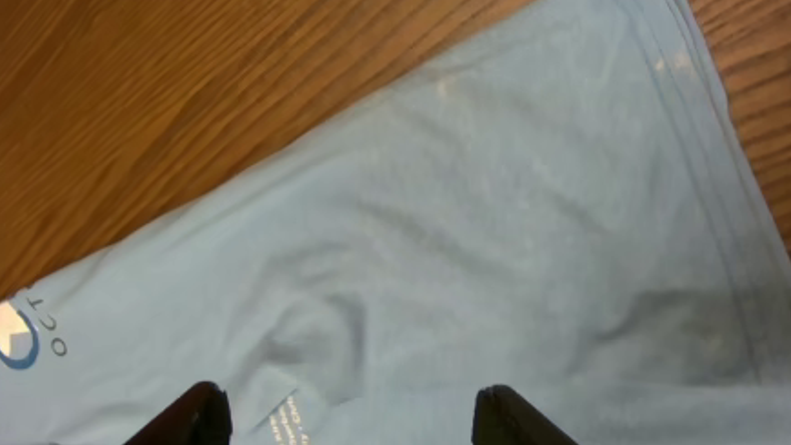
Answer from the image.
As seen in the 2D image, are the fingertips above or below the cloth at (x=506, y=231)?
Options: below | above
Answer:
below
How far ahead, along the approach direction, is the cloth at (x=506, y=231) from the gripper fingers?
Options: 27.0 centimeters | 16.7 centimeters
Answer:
16.7 centimeters
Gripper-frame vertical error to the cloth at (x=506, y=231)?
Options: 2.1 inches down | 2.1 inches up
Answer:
2.1 inches down
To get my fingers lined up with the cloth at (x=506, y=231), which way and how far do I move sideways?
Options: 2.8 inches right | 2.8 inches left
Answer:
2.8 inches right
